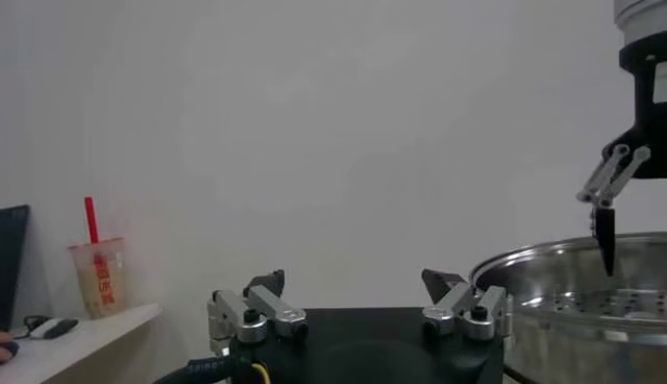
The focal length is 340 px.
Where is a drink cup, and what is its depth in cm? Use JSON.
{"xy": [99, 273], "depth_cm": 63.4}
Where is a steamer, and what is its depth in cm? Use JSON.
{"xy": [584, 273], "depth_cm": 45.0}
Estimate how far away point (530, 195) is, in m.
0.624
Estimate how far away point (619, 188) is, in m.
0.284
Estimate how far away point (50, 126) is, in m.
0.707
